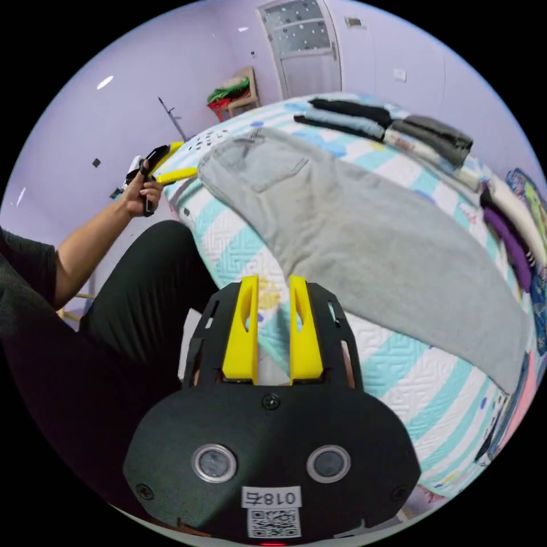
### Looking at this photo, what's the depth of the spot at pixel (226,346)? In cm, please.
6.8 centimeters

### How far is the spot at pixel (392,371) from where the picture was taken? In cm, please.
15.1 centimeters

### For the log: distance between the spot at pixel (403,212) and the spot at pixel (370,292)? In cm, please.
17.8 centimeters

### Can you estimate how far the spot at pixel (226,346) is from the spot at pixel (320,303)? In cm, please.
5.7 centimeters

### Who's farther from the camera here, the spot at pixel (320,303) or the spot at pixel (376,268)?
the spot at pixel (376,268)

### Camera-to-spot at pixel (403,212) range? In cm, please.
22.3 centimeters

